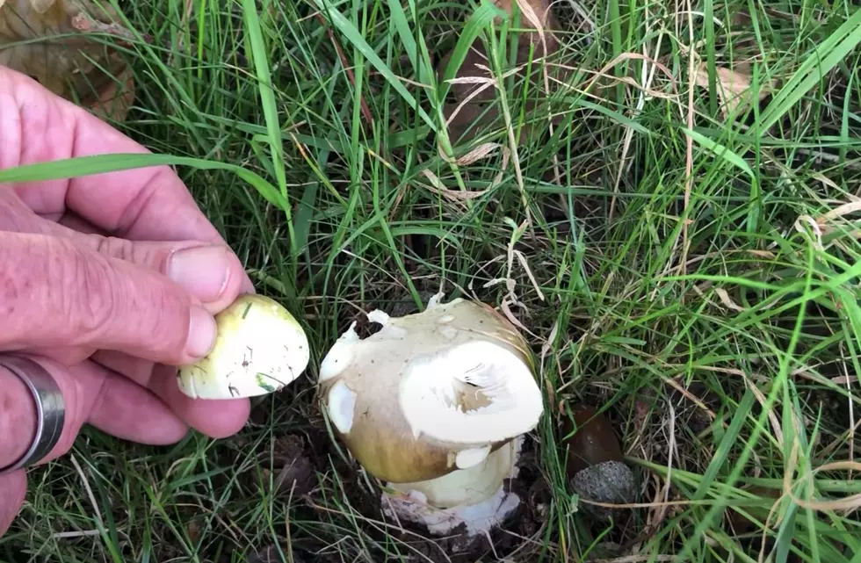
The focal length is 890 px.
I want to know how far the large mushroom at column 435, row 410 is from the camera. (Unit: m) Leave out the unit. 0.273
What's the z-distance of pixel column 174, row 346 from the camera? (Unit: m) Leave out the unit. 0.274
depth from camera for the acorn
(Unit: m) Leave out the unit. 0.324
Is pixel column 252, row 465 less than 0.65 meters out from the lens? Answer yes or no. Yes
the depth at pixel column 143, row 409? (Unit: m) Leave out the unit. 0.343
Camera-to-pixel column 334, row 461 range? (Unit: m) Leave out the unit. 0.353
I want to know how far the large mushroom at column 435, row 410 is from the acorn at column 596, row 463. (Unit: m) Leave out the unit. 0.082
